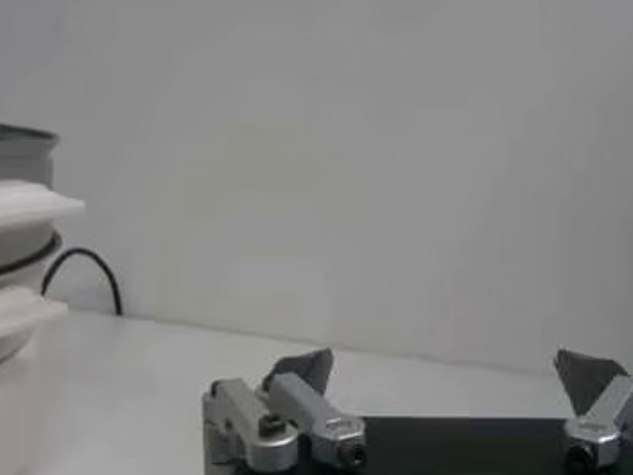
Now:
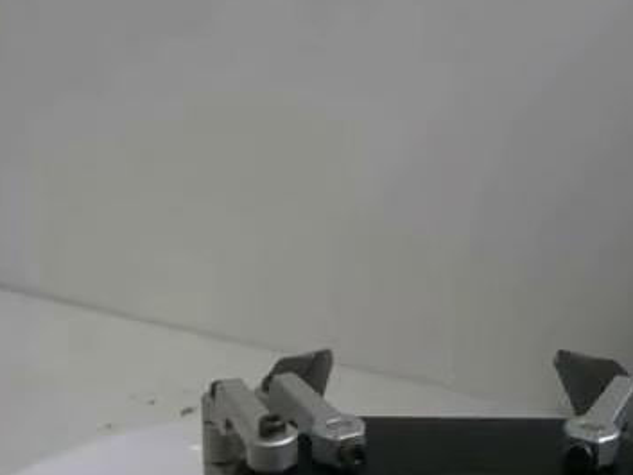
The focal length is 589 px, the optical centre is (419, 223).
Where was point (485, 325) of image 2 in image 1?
[585, 318]
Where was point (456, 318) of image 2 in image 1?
[557, 313]
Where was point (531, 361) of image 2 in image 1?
out of view
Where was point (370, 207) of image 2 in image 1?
[468, 216]
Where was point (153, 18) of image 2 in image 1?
[257, 65]
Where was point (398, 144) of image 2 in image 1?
[489, 156]
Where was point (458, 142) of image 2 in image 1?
[545, 149]
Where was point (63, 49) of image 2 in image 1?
[181, 101]
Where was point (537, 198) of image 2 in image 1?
[625, 193]
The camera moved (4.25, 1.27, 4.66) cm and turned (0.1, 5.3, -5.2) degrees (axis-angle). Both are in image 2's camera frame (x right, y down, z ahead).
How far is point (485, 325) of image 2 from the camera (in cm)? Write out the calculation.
In image 1: (585, 318)
Lens distortion: small
With the camera's turn undone = (585, 318) rotated by (-0.1, -5.3, 5.2) degrees = (519, 329)
Disparity in x = 519 − 485 = 34 px
Pixels from centre = 519 − 419 = 100 px
Depth = (focal length × move right − pixels from centre × move ahead) / disparity = (589 × 4.25 − 100 × 4.66) / 34 = (2503.25 − 466) / 34 = 2037.25 / 34 = 59.9 cm
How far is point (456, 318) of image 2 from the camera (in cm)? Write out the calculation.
In image 1: (557, 313)
Lens distortion: small
With the camera's turn undone = (557, 313) rotated by (-0.1, -5.3, 5.2) degrees = (492, 322)
Disparity in x = 492 − 456 = 36 px
Pixels from centre = 492 − 419 = 73 px
Depth = (focal length × move right − pixels from centre × move ahead) / disparity = (589 × 4.25 − 73 × 4.66) / 36 = (2503.25 − 340.18) / 36 = 2163.07 / 36 = 60.1 cm
